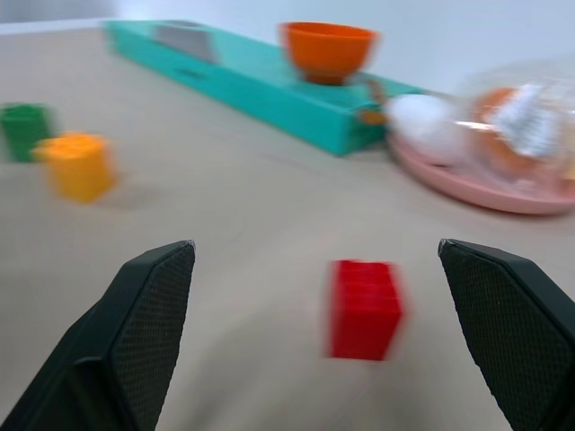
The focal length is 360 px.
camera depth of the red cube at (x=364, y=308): 136 mm
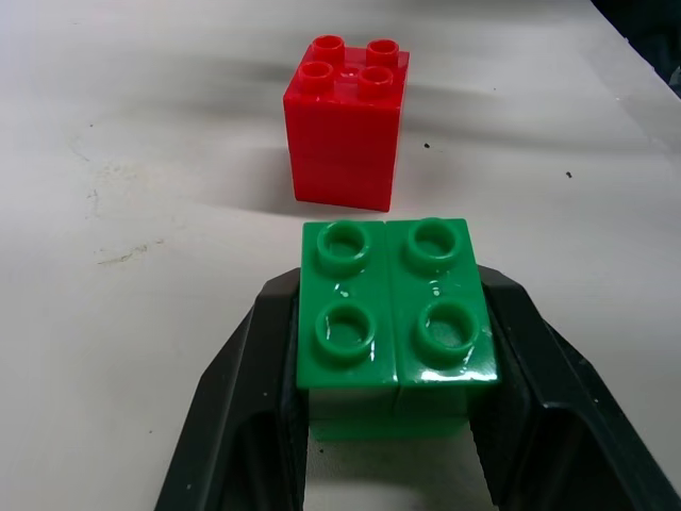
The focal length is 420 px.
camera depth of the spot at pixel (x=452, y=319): 70 mm
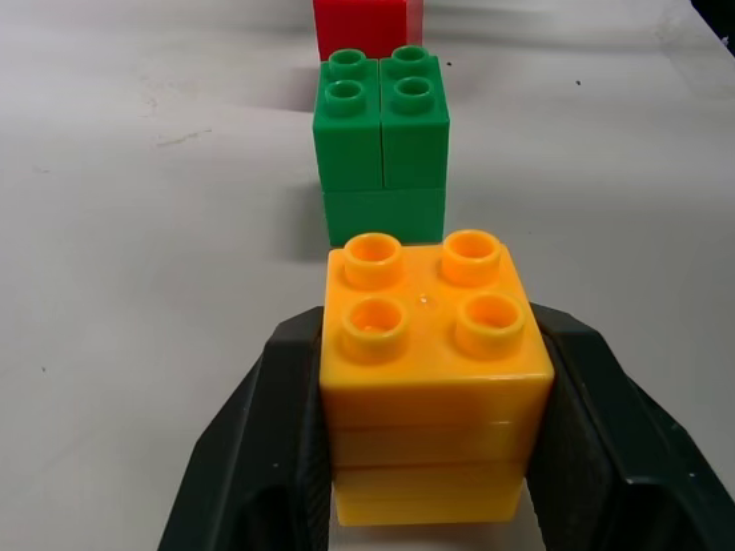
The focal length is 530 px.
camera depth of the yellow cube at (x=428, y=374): 69 mm
